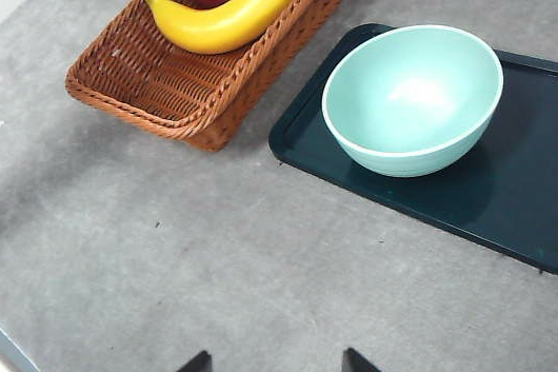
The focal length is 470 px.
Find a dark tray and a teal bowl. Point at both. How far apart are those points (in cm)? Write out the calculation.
Dark tray: pixel (522, 195), depth ≈ 32.9 cm
Teal bowl: pixel (410, 99), depth ≈ 38.3 cm
Gap in the image plane ≈ 10.4 cm
Depth gap = 38.3 - 32.9 = 5.4 cm
Distance = √(gap in the image plane² + depth gap²) = √(10.4² + 5.4²) = 11.7 cm
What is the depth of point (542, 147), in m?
0.342
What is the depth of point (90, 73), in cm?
47.2
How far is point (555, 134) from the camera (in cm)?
34.3
